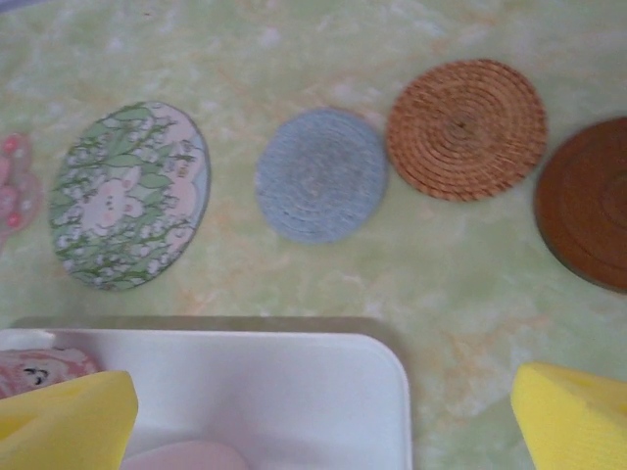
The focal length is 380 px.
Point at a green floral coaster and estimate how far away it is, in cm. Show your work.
Position in the image: (128, 197)
Endpoints: (93, 286), (166, 105)
Span in pixels = sqrt((166 - 93)**2 + (286 - 105)**2) = 195 px
Real span ~ 17.9 cm
Distance from the camera = focal length * real span / span in pixels = 380 * 17.9 / 195 = 34.9 cm
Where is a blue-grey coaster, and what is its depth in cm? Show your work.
Position in the image: (321, 174)
Endpoints: (256, 175), (387, 175)
Span in pixels = 387 - 256 = 131 px
Real span ~ 10.4 cm
Distance from the camera = focal length * real span / span in pixels = 380 * 10.4 / 131 = 30.2 cm
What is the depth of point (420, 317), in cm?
25.4
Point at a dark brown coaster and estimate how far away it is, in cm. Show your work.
Position in the image: (587, 200)
Endpoints: (580, 131), (580, 276)
Span in pixels = 276 - 131 = 145 px
Real span ~ 9.2 cm
Distance from the camera = focal length * real span / span in pixels = 380 * 9.2 / 145 = 24.1 cm
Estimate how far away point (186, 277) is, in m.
0.313
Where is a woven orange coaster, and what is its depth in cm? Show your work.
Position in the image: (464, 127)
Endpoints: (386, 137), (545, 123)
Span in pixels = sqrt((545 - 386)**2 + (137 - 123)**2) = 160 px
Real span ~ 10.6 cm
Distance from the camera = focal length * real span / span in pixels = 380 * 10.6 / 160 = 25.2 cm
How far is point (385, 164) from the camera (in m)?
0.279
